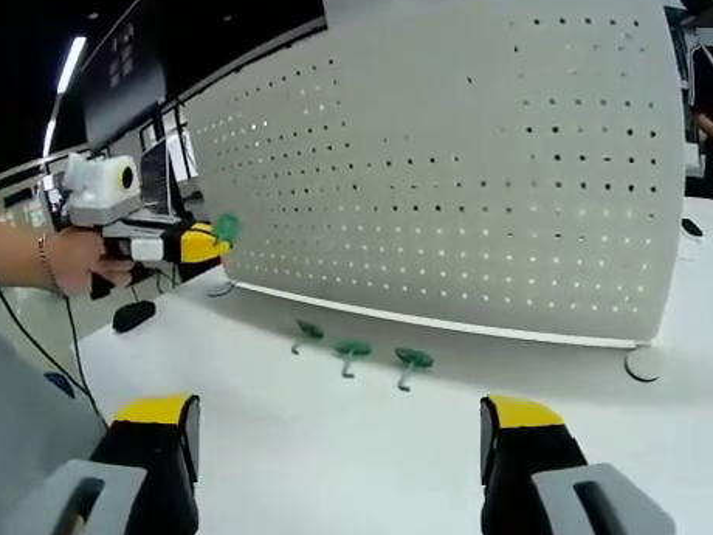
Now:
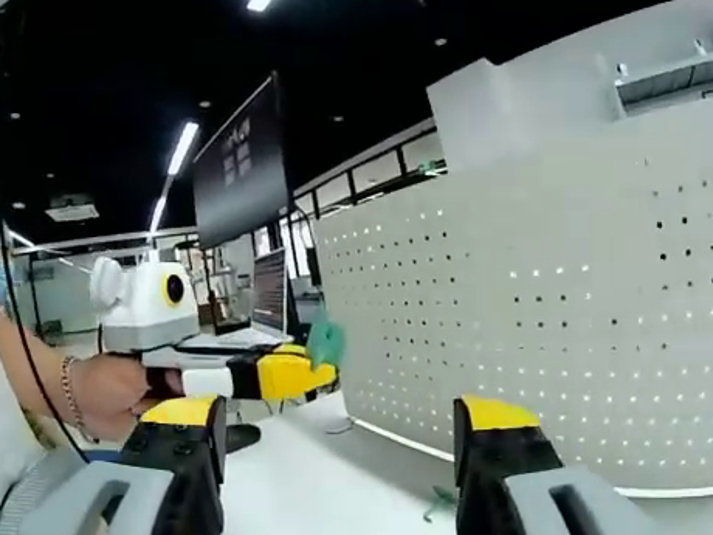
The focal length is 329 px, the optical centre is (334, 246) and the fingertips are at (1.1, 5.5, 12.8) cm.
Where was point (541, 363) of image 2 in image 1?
[417, 222]
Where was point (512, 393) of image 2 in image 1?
[391, 250]
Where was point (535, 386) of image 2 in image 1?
[413, 244]
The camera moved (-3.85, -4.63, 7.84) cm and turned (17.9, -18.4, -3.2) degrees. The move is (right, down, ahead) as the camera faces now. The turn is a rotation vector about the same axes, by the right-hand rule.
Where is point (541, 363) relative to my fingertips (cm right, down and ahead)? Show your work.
In image 1: (417, 222)
Lens distortion: too large to triangulate
Depth by eye ≈ 26.5 cm
Right of the camera ≈ 20.7 cm
Down from the camera ≈ 11.7 cm
Offset = (right, down, depth) - fingertips = (20.7, 11.7, 26.5) - (1.1, 5.5, 12.8) = (19.6, 6.2, 13.7) cm
If I closed now, would that point be between the fingertips? no
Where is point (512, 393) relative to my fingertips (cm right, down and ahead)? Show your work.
In image 1: (391, 250)
Lens distortion: too large to triangulate
Depth by eye ≈ 29.2 cm
Right of the camera ≈ 19.3 cm
Down from the camera ≈ 15.9 cm
Offset = (right, down, depth) - fingertips = (19.3, 15.9, 29.2) - (1.1, 5.5, 12.8) = (18.2, 10.4, 16.4) cm
If I closed now, would that point be between the fingertips? no
